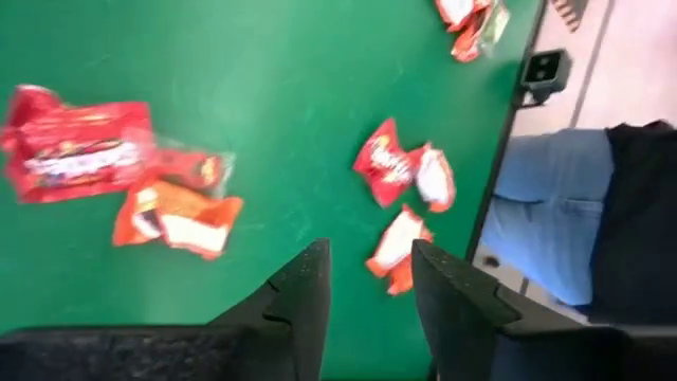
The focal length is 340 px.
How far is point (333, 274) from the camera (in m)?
0.339
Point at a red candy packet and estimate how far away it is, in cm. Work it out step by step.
Pixel: (386, 165)
Edge pixels: (367, 142), (409, 185)
Size in the image = √((409 − 367)² + (185 − 142)²) = 60 px
Actual size ≈ 6.2 cm
Depth = focal length × actual size / size in the image = 340 × 6.2 / 60 = 35.1 cm
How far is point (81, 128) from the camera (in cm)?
21.3
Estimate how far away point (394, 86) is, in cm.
35.0
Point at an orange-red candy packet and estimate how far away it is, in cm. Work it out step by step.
Pixel: (167, 212)
Edge pixels: (122, 208), (229, 233)
Size in the image = √((229 − 122)² + (233 − 208)²) = 110 px
Actual size ≈ 7.5 cm
Depth = focal length × actual size / size in the image = 340 × 7.5 / 110 = 23.2 cm
